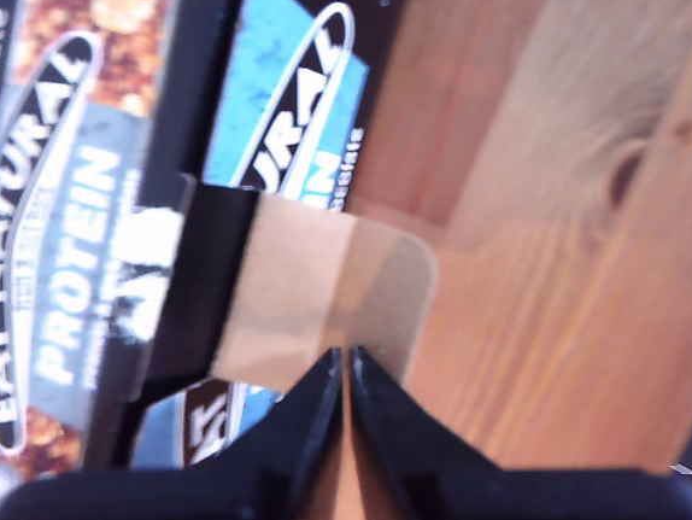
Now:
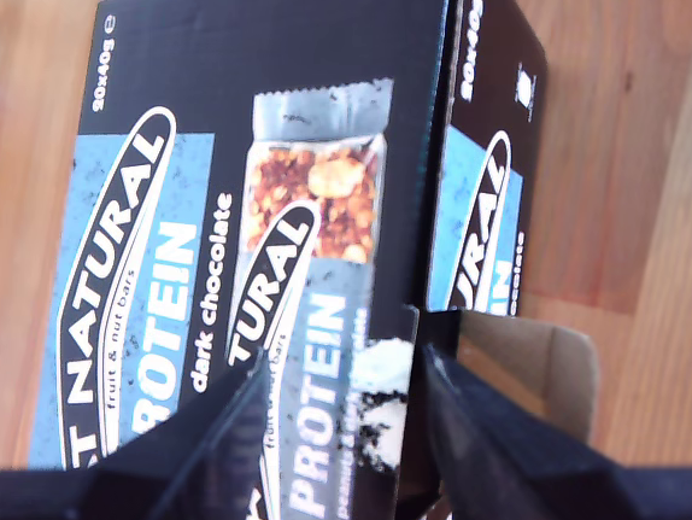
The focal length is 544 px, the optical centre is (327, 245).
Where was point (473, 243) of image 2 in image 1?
[284, 122]
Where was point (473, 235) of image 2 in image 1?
[285, 113]
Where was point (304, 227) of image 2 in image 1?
[80, 64]
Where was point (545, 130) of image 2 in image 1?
[404, 22]
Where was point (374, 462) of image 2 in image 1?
[127, 334]
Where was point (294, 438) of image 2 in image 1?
[48, 302]
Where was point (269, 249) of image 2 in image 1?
[39, 84]
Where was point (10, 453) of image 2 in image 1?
out of view
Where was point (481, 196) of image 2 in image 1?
[302, 71]
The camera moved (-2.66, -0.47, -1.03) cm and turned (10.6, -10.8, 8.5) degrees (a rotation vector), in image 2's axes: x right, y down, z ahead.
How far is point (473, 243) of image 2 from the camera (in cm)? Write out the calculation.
In image 1: (284, 122)
Lens distortion: small
Corrected for the turn = (284, 122) rotated by (-10.6, 10.8, -8.5) degrees = (377, 224)
Shift in x = 377 - 473 = -96 px
Pixels from centre = 377 - 327 = 50 px
Depth = (focal length * move right - pixels from centre * move ahead) / shift = (544 * (-2.66) - 50 * (-1.03)) / (-96) = (-1447.04 - (-51.5)) / (-96) = -1395.54 / (-96) = 14.5 cm
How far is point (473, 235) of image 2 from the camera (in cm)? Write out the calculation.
In image 1: (285, 113)
Lens distortion: small
Corrected for the turn = (285, 113) rotated by (-10.6, 10.8, -8.5) degrees = (376, 216)
Shift in x = 376 - 473 = -97 px
Pixels from centre = 376 - 327 = 49 px
Depth = (focal length * move right - pixels from centre * move ahead) / shift = (544 * (-2.66) - 49 * (-1.03)) / (-97) = (-1447.04 - (-50.47)) / (-97) = -1396.57 / (-97) = 14.4 cm
